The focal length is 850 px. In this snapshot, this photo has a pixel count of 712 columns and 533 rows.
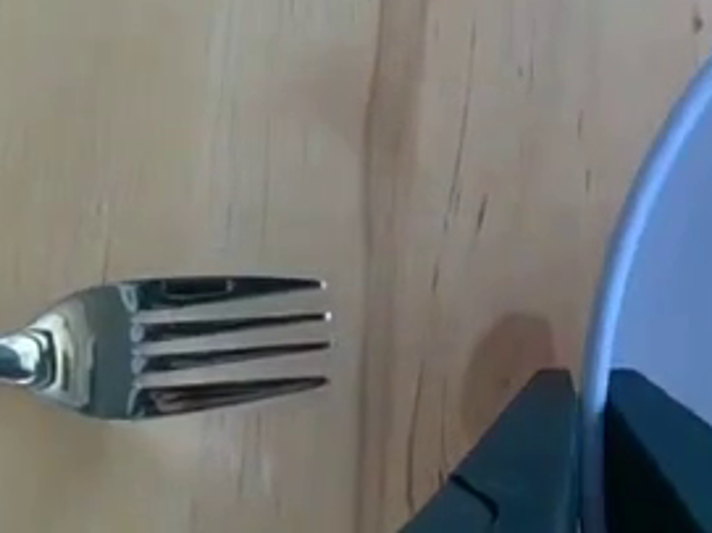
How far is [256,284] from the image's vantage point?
17.5 cm

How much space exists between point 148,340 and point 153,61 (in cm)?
5.7

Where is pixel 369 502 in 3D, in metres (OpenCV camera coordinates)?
(0.003, 0.046, 0.169)

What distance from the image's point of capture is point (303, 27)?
181mm

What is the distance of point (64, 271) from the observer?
7.16 inches

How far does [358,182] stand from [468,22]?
4.1 centimetres

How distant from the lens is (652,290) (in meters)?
0.107

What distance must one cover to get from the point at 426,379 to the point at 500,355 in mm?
15

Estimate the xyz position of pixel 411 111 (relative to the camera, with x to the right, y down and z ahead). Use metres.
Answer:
(0.012, -0.032, 0.176)

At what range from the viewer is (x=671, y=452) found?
7.6cm

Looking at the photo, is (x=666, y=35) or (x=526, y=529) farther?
(x=666, y=35)

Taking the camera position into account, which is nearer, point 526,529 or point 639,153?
point 526,529

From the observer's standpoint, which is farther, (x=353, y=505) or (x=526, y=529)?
(x=353, y=505)

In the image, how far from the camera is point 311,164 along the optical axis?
178mm

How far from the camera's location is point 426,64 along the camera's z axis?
0.580 ft

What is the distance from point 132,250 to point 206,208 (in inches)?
0.66

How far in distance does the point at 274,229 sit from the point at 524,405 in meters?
0.096

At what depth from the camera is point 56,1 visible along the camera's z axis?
188 mm

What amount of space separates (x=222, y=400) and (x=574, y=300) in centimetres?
7.2

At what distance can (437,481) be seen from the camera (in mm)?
168

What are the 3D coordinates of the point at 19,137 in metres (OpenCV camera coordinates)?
(-0.067, -0.026, 0.186)
